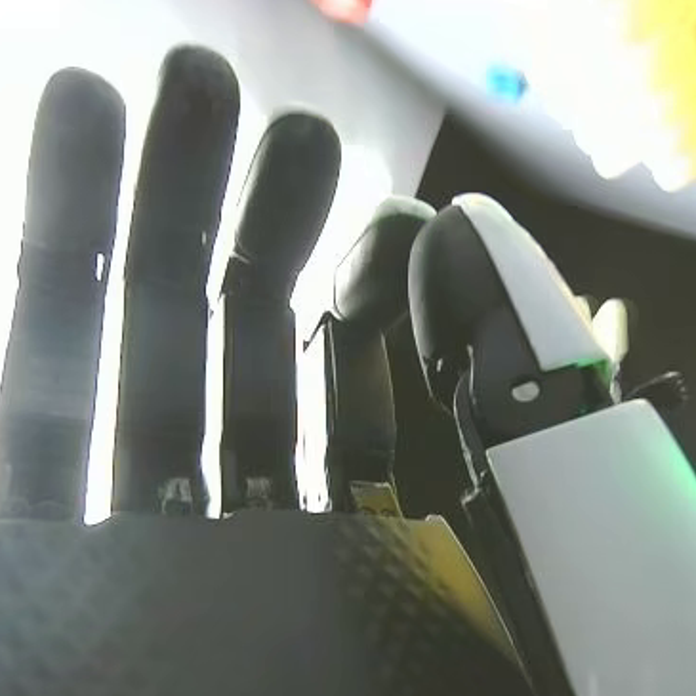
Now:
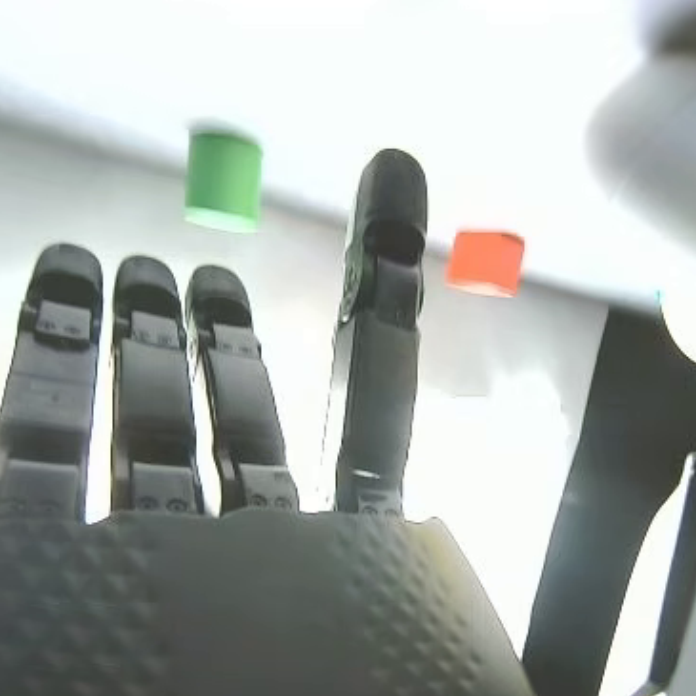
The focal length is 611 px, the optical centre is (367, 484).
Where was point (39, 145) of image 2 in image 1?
out of view
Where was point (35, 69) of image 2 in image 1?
out of view
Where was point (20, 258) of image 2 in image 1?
out of view
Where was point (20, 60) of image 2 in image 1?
out of view
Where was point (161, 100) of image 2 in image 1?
out of view
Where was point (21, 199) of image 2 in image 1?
out of view
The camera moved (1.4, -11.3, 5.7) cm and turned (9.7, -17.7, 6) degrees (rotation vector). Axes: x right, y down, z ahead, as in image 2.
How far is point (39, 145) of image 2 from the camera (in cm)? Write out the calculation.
Match in image 1: out of view, so can't triangulate
Depth ≈ 26.0 cm
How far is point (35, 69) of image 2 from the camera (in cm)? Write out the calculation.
Match in image 1: out of view, so can't triangulate
Depth ≈ 18.2 cm
